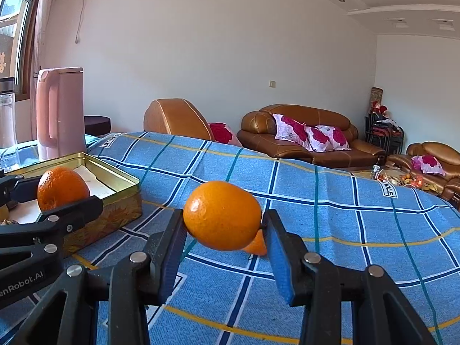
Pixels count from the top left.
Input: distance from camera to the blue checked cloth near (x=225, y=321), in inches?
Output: 6.0
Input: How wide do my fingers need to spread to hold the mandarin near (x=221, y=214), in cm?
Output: 3.8
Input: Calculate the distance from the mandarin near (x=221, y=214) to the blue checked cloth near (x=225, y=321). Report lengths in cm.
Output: 12.5
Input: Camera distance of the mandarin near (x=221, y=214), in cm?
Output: 9.9
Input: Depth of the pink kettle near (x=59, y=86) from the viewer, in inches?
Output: 14.1
